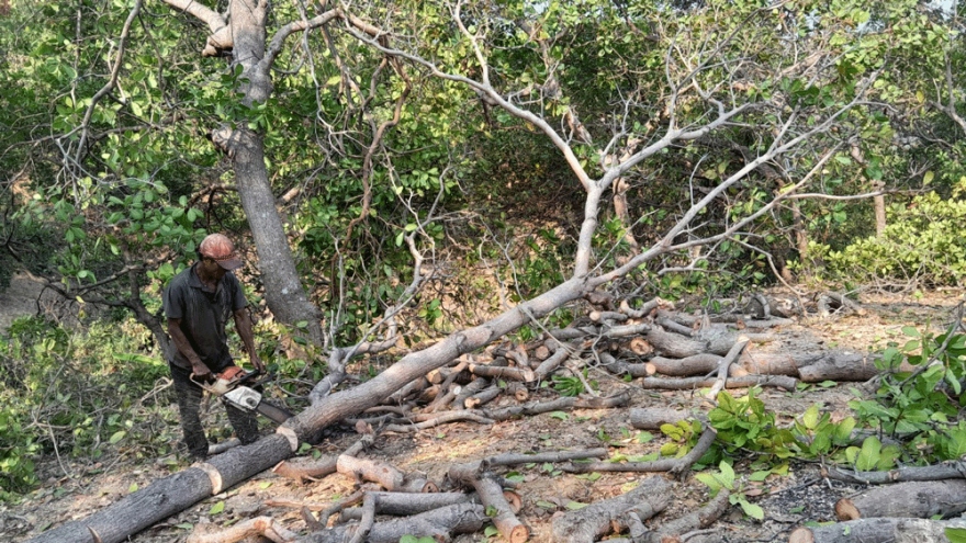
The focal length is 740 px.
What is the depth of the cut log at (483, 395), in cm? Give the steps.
Opposite edges: (465, 407), (501, 388)
Actual span: about 30.2 cm
Span in pixels = sqrt((501 - 465)^2 + (407 - 388)^2) = 41 px
Distance = focal length * actual span / span in pixels = 740 * 30.2 / 41 = 545.1 cm
